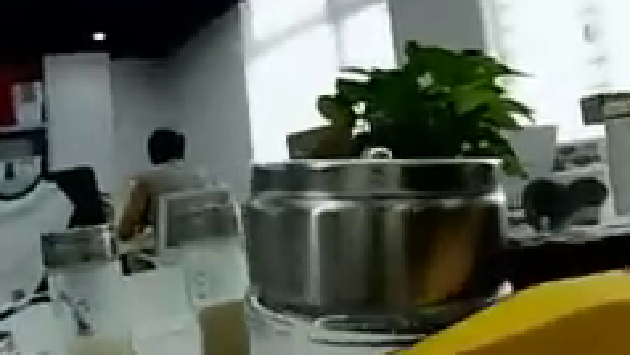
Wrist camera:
[request] Check whether the width of the shiny metal cap located at <379, 237> is under 1.4 inches.
[reply] Yep
[request] what is distance of the shiny metal cap located at <379, 237> to the camera
Answer in inches. Tell me briefly.
[reply] 3.0 inches or so.
[request] How far into the scene is the seasoning bottle located at <86, 276>, counting from the camera? Answer in inches. Tell me briefly.
[reply] Maybe 12.2 inches.
[request] Measure the seasoning bottle located at <86, 276> to the leafy green potted plant located at <443, 104>, straight line. Answer in inches. Answer in a sentence.
[reply] I'd say 27.5 inches.
[request] Okay, and how long is the shiny metal cap located at <379, 237>? Answer in inches. Tell me briefly.
[reply] Roughly 1.5 inches at its longest.
